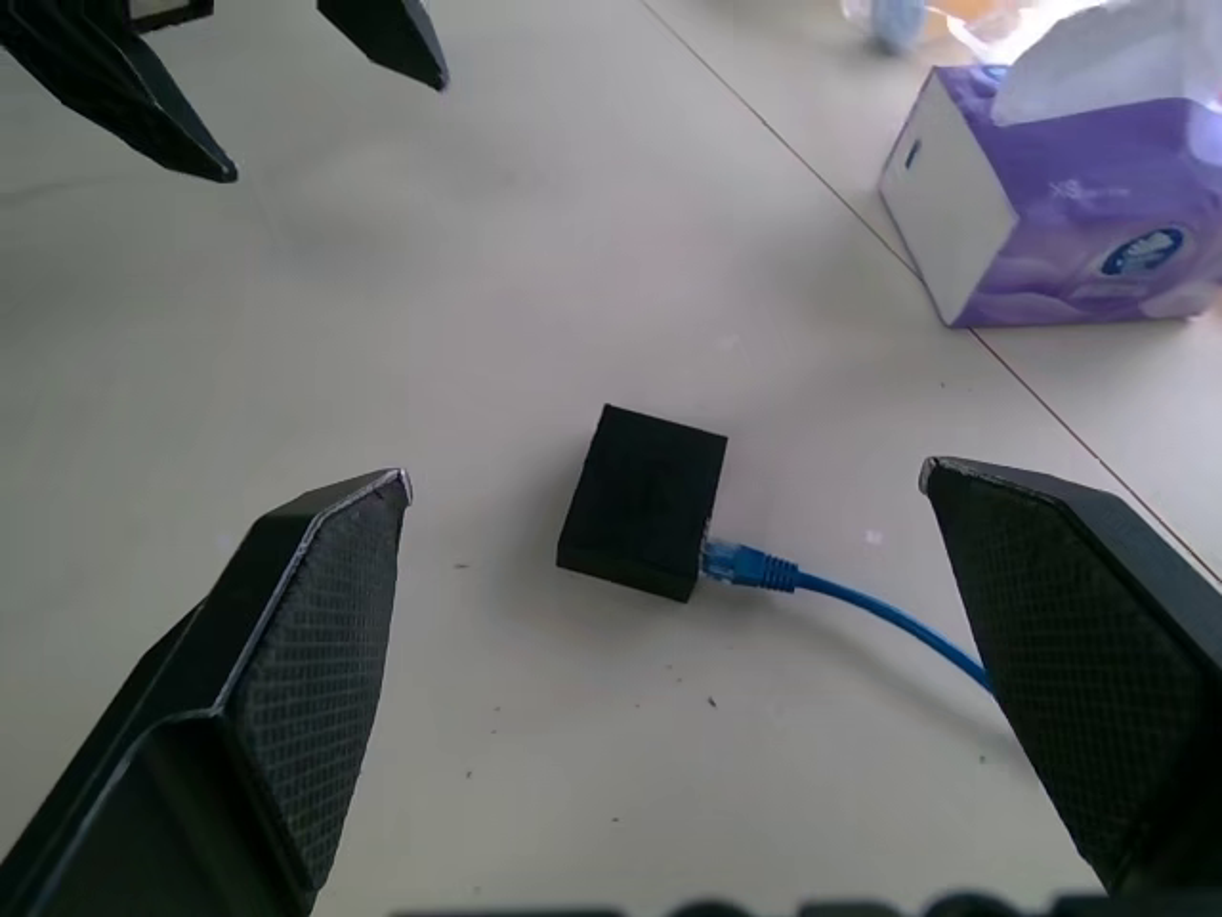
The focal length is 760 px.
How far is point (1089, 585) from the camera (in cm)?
6.9
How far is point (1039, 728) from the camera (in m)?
0.076
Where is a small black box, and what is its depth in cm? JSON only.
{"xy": [646, 488], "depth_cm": 23.7}
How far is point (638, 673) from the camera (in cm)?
21.6
